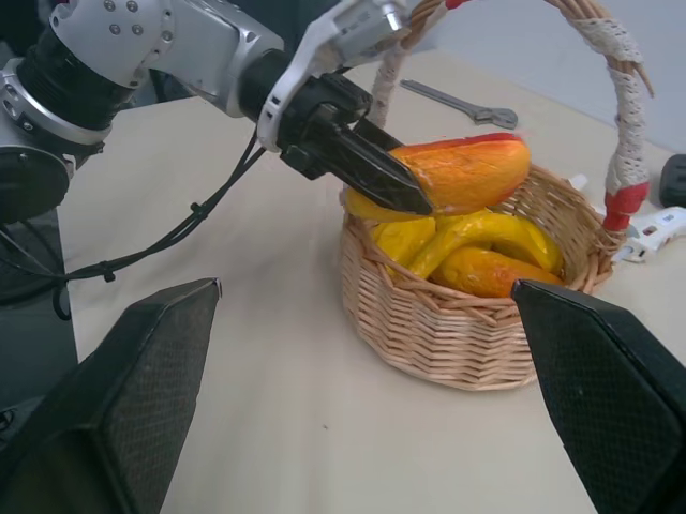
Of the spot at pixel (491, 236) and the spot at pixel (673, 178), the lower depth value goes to the spot at pixel (491, 236).
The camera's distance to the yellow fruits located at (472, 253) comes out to 12.8 inches.
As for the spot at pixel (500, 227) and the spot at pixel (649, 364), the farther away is the spot at pixel (500, 227).
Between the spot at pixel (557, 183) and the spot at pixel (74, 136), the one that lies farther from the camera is the spot at pixel (557, 183).
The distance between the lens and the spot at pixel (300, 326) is 13.9 inches.
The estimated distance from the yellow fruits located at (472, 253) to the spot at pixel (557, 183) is 4.5 inches.
